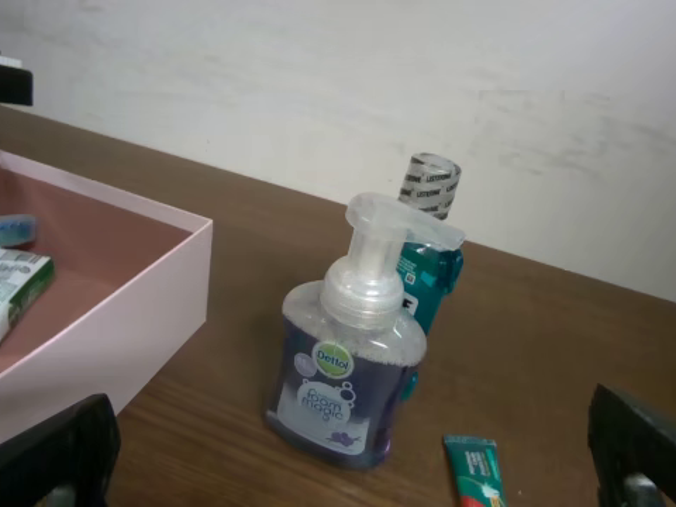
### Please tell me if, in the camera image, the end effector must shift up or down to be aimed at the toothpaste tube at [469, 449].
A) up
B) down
B

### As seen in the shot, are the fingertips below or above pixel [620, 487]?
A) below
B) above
B

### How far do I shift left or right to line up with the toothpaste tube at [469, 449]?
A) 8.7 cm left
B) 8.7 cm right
B

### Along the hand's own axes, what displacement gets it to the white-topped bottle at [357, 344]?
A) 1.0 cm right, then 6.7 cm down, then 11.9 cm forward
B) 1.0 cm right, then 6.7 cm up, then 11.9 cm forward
A

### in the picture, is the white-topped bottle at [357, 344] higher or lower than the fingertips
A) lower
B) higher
B

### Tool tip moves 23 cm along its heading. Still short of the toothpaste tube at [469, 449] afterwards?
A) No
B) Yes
A

